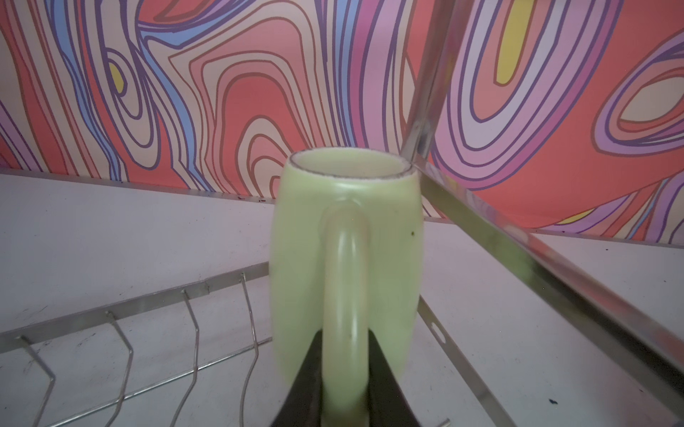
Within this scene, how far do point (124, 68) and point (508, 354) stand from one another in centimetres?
51.8

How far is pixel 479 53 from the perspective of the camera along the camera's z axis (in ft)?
0.918

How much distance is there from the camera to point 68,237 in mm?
266

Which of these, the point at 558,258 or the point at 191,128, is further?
the point at 191,128

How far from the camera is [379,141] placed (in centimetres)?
33.7

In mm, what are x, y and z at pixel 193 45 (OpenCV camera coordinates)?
(-180, -183, 285)

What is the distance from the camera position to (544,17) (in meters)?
0.260

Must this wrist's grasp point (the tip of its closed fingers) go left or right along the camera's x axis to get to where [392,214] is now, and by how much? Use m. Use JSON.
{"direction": "right", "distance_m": 0.020}

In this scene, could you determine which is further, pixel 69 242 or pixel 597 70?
pixel 597 70

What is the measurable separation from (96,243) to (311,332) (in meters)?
0.311

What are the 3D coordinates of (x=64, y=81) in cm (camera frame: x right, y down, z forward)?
(-36.2, -15.5, 30.8)

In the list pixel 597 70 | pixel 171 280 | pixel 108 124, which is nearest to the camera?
pixel 171 280

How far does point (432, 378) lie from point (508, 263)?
146mm

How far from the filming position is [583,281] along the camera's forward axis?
3.09 inches

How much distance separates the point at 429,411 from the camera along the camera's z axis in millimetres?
176

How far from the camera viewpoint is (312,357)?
75 millimetres

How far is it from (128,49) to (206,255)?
0.254 meters

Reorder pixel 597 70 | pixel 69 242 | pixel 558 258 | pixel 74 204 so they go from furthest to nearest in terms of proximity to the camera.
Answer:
pixel 74 204
pixel 597 70
pixel 69 242
pixel 558 258

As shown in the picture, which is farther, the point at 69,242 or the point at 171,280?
the point at 69,242

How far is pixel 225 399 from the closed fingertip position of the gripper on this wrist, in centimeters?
13.6

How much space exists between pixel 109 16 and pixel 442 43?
0.378 meters

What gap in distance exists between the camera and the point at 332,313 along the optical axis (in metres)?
0.073

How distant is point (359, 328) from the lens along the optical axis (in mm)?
72

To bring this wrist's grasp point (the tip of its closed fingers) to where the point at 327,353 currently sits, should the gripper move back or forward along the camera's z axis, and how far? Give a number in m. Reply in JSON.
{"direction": "back", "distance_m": 0.022}

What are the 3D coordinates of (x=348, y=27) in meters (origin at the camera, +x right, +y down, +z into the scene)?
(0.005, -0.194, 0.272)

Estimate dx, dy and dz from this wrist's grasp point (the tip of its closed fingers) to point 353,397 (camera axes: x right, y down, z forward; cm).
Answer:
(0.3, -0.1, -2.6)

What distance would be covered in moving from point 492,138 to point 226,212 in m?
0.377
